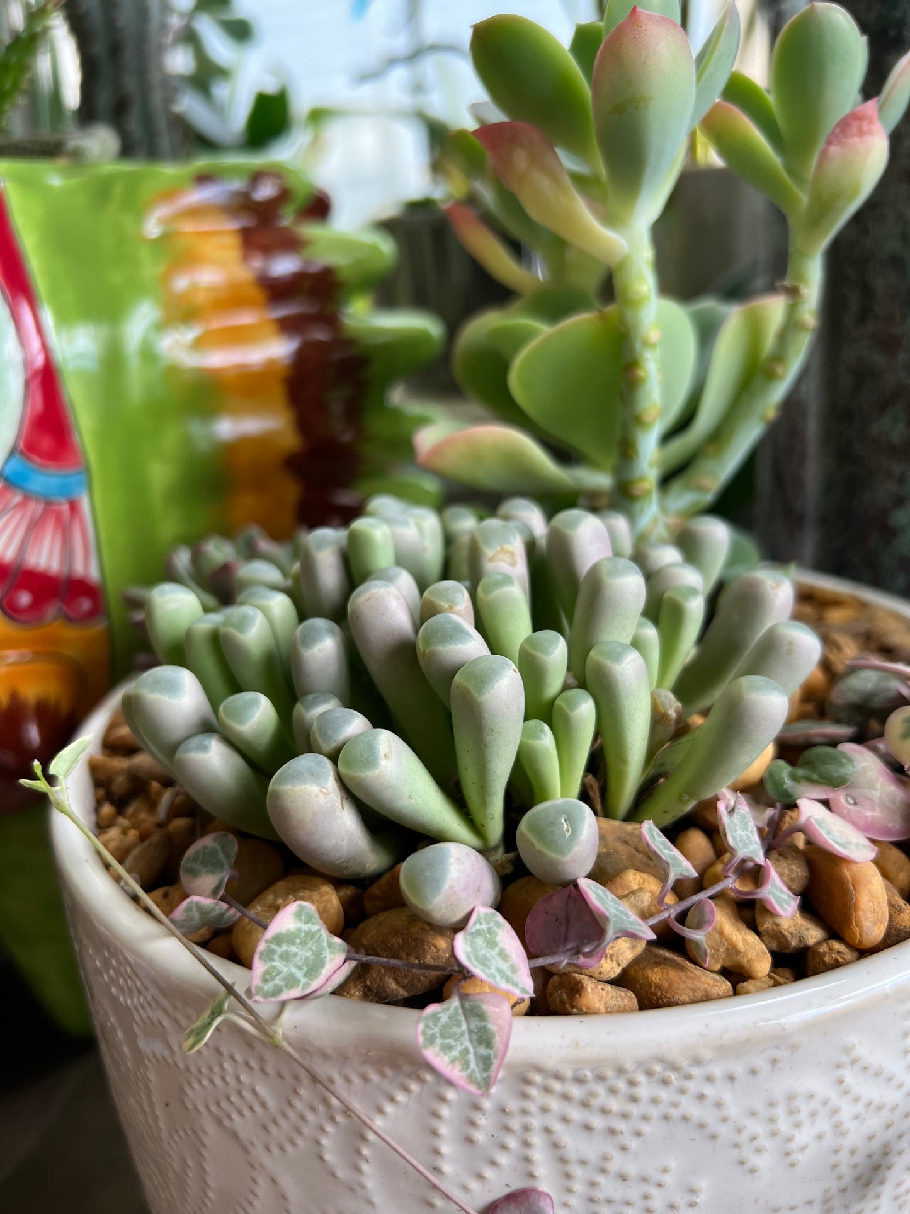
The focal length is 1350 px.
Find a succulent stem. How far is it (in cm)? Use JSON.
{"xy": [637, 383], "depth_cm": 21.8}
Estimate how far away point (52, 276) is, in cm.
25.8
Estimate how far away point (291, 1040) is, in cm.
15.7
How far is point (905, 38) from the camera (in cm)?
24.7
